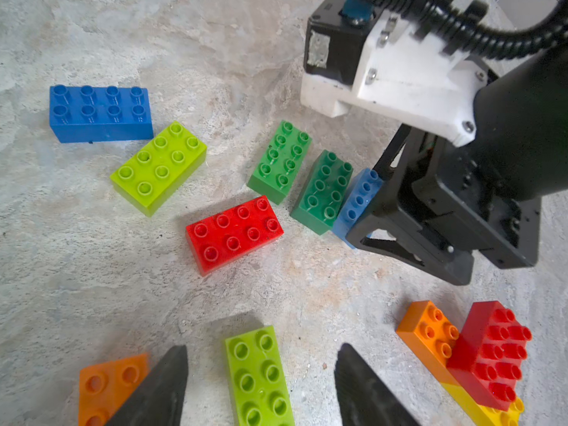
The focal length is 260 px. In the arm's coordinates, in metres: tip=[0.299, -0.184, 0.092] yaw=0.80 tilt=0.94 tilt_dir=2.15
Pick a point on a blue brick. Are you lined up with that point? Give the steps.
Blue brick: at (91, 113)
Going straight down, the gripper lands at: (232, 346)
Offset right in the image ≈ -0.103 m
Offset up in the image ≈ 0.132 m
Image right, in the arm's axes = (cos(yaw), sin(yaw)) = (cos(0.80), sin(0.80)) = (0.697, 0.717)
Image up, in the arm's axes = (-sin(yaw), cos(yaw)) = (-0.717, 0.697)
Move = offset right · image right + offset up · image up = -0.103 · (0.697, 0.717) + 0.132 · (-0.717, 0.697) = (-0.166, 0.018) m
New position = tip + move = (0.299, -0.184) + (-0.166, 0.018) = (0.133, -0.166) m
Distance to move = √((-0.166)² + 0.018²) = 0.167 m
Lined up (within 0.02 m)? 0.167 ≥ 0.02, so no
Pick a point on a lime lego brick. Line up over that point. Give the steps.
Lime lego brick: at (153, 174)
Going straight down, the gripper lands at: (232, 346)
Offset right in the image ≈ -0.059 m
Offset up in the image ≈ 0.098 m
Image right, in the arm's axes = (cos(yaw), sin(yaw)) = (cos(0.80), sin(0.80)) = (0.697, 0.717)
Image up, in the arm's axes = (-sin(yaw), cos(yaw)) = (-0.717, 0.697)
Move = offset right · image right + offset up · image up = -0.059 · (0.697, 0.717) + 0.098 · (-0.717, 0.697) = (-0.111, 0.026) m
New position = tip + move = (0.299, -0.184) + (-0.111, 0.026) = (0.188, -0.158) m
Distance to move = √((-0.111)² + 0.026²) = 0.114 m
Already lined up (within 0.02 m)? 0.114 ≥ 0.02, so no
